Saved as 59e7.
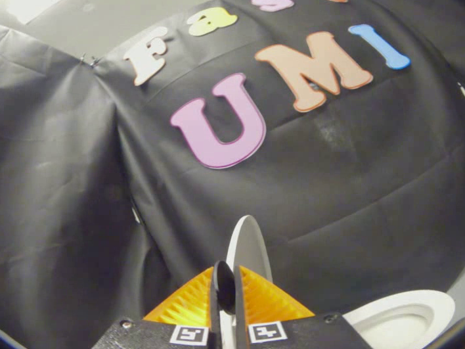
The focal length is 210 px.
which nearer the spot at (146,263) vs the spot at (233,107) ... The spot at (146,263)
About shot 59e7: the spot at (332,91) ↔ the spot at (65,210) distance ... 80.3 cm
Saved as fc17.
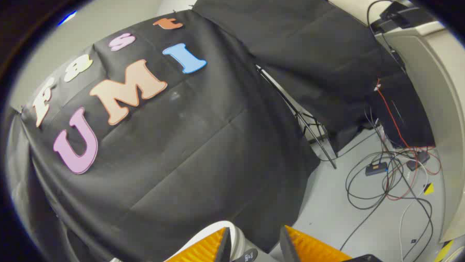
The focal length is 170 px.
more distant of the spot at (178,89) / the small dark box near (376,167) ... The spot at (178,89)
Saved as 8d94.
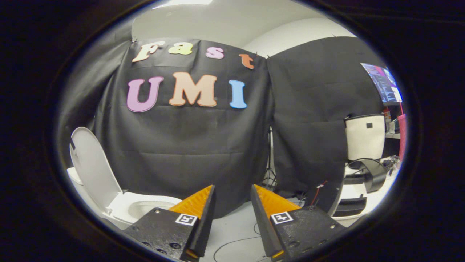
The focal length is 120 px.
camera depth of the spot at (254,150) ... 97.9 cm
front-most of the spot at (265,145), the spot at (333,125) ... The spot at (333,125)
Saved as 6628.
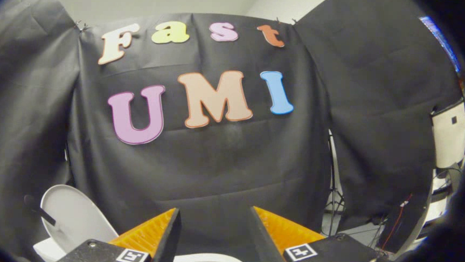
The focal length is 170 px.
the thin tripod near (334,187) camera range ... 98.2 cm
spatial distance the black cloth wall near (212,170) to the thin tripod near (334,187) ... 87.2 cm
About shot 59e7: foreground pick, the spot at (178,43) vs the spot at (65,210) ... The spot at (65,210)
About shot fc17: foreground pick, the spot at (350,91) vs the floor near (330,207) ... The floor near (330,207)
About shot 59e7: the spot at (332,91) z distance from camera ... 53.8 cm
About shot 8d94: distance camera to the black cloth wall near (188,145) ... 70.8 cm
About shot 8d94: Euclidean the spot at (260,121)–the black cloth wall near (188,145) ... 64.6 cm
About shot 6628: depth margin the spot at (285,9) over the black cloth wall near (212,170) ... 68.2 cm
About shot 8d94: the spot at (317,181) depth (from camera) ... 77.2 cm
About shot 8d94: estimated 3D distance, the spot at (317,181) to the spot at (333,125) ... 57.6 cm
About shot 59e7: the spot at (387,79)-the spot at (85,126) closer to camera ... The spot at (387,79)
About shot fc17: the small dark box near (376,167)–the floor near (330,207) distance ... 30.1 cm
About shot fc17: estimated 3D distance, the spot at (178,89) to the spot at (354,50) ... 94.4 cm
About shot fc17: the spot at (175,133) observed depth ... 69.4 cm
